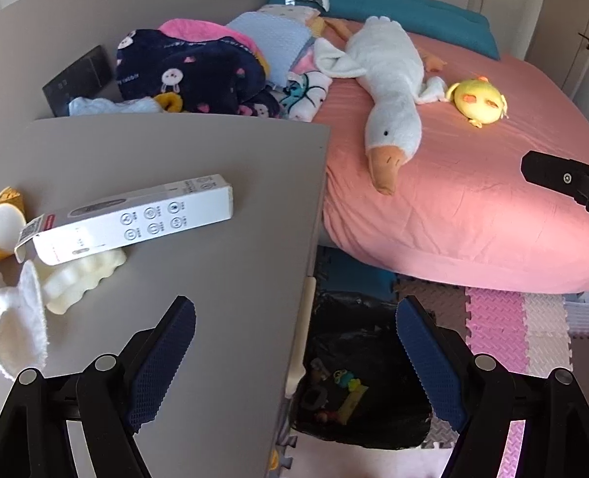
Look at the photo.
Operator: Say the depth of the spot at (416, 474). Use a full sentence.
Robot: The z-distance from the camera to the spot at (416, 474) is 65.5cm.
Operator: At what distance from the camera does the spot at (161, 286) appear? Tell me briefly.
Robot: From the lens, the spot at (161, 286) is about 19.5cm away.
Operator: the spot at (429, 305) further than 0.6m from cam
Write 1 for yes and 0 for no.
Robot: 1
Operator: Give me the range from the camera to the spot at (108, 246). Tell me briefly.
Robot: The spot at (108, 246) lies at roughly 17.6cm from the camera.
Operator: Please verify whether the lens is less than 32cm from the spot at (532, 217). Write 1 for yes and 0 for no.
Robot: 0
